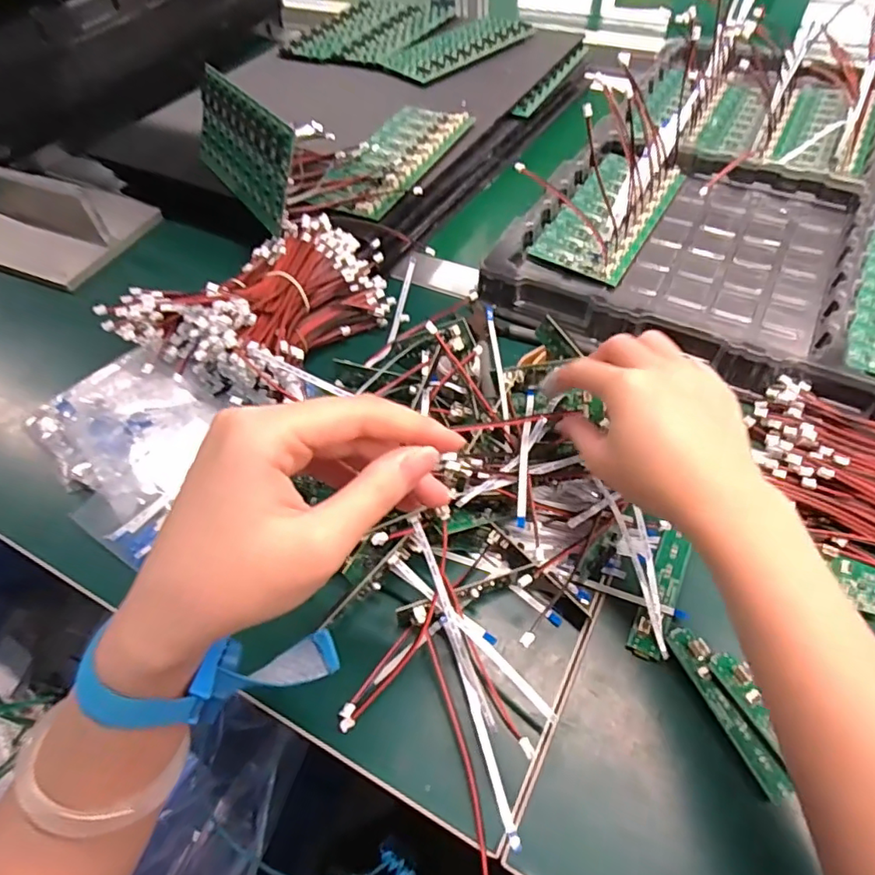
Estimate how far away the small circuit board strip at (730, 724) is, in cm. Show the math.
Endpoints: (673, 625), (787, 799)
Real size: about 10.8 cm
Size in pixels = sqrt((787 - 673)^2 + (799 - 625)^2) = 208 px
Focal length: about 560 px
Depth = focal length * real size / size in pixels = 560 * 10.8 / 208 = 29.1 cm
